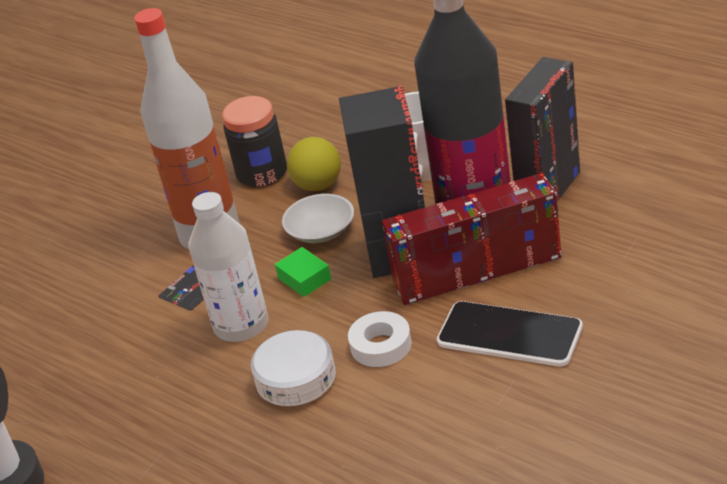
I want to know how far the box at (473, 238) is from the camera.
4.8 ft
Looking at this photo, what's the depth of the bottle at (226, 271)?
4.7 ft
i need the depth for the spot at (28, 307)
5.3 ft
